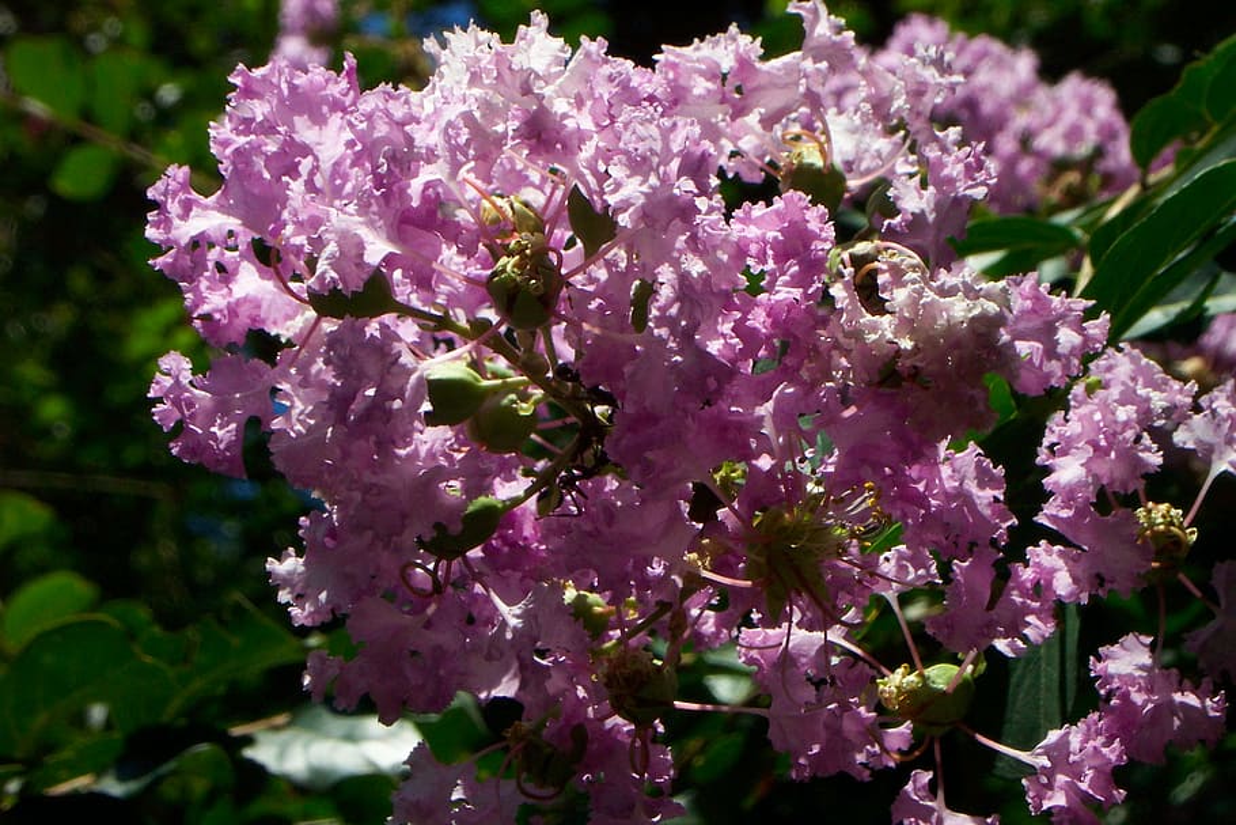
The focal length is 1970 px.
Question: How far does the camera sit from the green calyx located at x=793, y=552, in centimeters? No need to be exact.
Answer: Approximately 19 cm.

Question: Camera-to-dark green leaf located at x=332, y=746 range, in centimeters? No need to be exact.
Answer: Approximately 25 cm.

Question: For this image, determine the depth of the seed pod located at x=928, y=696. Answer in centimeters. No need to be exact.
Answer: Approximately 20 cm.

